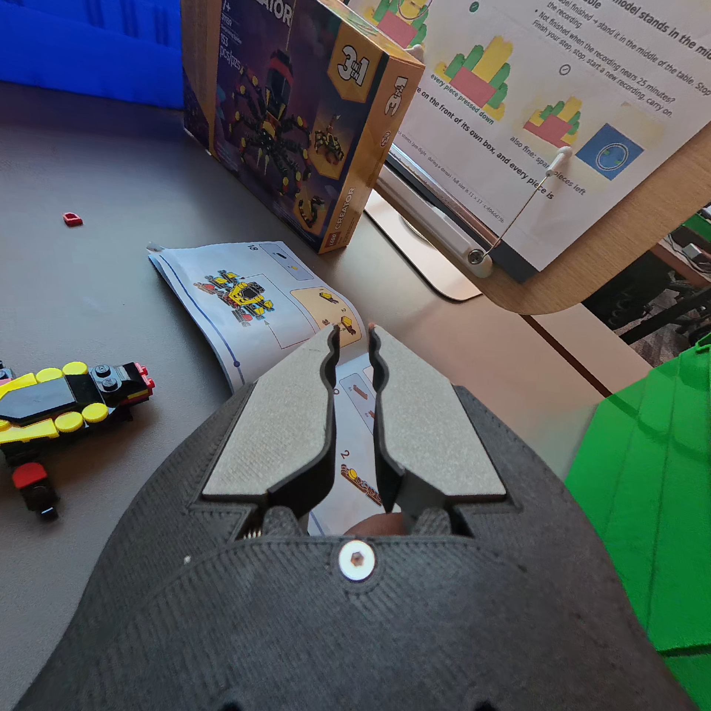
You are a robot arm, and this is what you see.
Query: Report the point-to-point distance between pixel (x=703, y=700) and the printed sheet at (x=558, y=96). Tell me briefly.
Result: That's roughly 31.0 cm.
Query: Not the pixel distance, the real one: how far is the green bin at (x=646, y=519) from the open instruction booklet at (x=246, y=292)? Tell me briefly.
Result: I get 24.2 cm.
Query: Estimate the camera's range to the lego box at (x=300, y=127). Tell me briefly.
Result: That's 22.0 cm.
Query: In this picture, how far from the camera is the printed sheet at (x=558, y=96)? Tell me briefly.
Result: 21.1 cm from the camera.
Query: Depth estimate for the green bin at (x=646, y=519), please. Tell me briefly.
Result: Depth: 13.8 cm.
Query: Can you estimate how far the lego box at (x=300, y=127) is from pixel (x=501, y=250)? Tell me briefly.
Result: About 17.8 cm apart.
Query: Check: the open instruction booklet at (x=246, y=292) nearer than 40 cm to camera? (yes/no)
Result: yes
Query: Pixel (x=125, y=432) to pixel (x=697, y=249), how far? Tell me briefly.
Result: It's about 179.5 cm.
